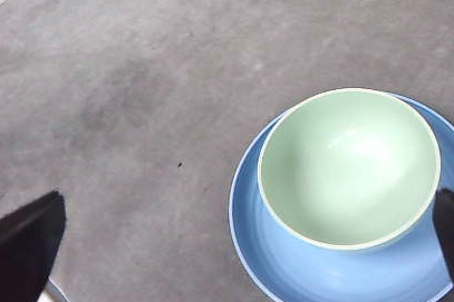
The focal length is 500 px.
Am I to the right of the blue plate seen at x=340, y=288, meaning I should slide left?
1) Yes
2) No

2

Determine the axial distance between the fingertips and the pale green bowl seen at x=349, y=162.
1) 16 centimetres
2) 27 centimetres

2

Side of the pale green bowl seen at x=349, y=162 with respect to the end effector: left or right?
1) right
2) left

1

Along the direction of approach, how far does the blue plate seen at x=340, y=288 lie ahead of the tips?
1) 19 centimetres
2) 13 centimetres

1

How much higher or lower than the tool line is the blue plate seen at x=340, y=288, as seen by the wrist camera?
1) down: 21 centimetres
2) up: 21 centimetres

1

